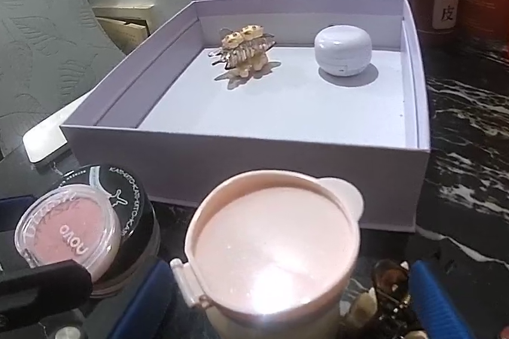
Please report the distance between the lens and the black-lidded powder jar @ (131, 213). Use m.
0.158 m.
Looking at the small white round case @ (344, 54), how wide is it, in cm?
4.9 cm.
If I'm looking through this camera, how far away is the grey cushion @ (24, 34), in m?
0.681 m.
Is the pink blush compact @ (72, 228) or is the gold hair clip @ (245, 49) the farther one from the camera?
The gold hair clip.
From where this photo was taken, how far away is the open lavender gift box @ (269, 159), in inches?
7.2 in.
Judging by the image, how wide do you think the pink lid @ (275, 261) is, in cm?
5.6 cm.
